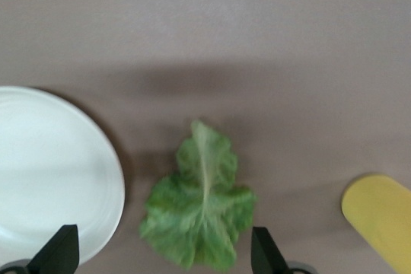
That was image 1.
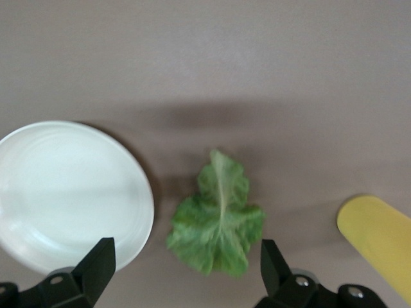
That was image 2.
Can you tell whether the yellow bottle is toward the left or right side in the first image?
Right

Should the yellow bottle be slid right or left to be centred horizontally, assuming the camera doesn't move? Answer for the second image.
Left

